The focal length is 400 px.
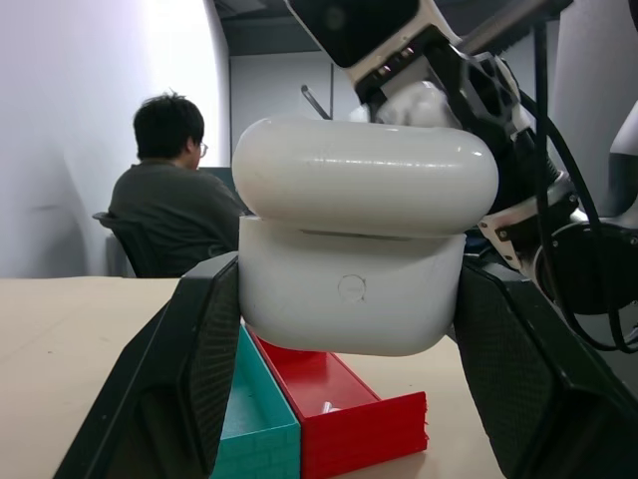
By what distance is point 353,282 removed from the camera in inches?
3.35

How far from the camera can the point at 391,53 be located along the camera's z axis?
0.558 ft

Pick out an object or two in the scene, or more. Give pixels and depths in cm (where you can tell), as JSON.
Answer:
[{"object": "white case", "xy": [363, 263], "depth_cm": 8.4}, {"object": "blue-and-red tray", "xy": [329, 418], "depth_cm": 22.2}, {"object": "person", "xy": [173, 201]}]

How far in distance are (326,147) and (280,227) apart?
20mm

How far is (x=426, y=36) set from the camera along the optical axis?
166mm

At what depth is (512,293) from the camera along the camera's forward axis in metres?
0.071

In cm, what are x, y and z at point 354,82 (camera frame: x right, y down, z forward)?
(1.8, -7.5, 18.0)

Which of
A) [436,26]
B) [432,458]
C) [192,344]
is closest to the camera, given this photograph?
[192,344]

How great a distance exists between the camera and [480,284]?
0.081 m

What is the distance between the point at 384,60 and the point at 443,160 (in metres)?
0.118

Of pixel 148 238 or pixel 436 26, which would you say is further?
pixel 148 238

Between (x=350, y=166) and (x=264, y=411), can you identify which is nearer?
(x=350, y=166)

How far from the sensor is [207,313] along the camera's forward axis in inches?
2.81

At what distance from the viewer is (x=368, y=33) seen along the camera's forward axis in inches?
6.54

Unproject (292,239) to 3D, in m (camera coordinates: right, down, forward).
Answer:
(-0.005, -0.001, 0.085)

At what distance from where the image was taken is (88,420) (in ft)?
0.187

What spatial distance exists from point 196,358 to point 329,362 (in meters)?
0.317

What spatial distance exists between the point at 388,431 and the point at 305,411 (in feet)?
0.246
